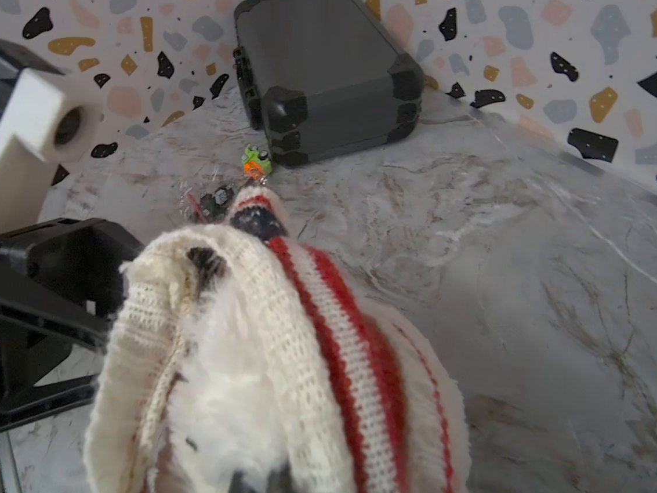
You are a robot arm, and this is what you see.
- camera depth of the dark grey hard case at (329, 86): 0.51m
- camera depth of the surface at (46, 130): 0.14m
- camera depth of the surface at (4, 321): 0.13m
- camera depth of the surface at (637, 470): 0.35m
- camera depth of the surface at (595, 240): 0.49m
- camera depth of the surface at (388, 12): 0.70m
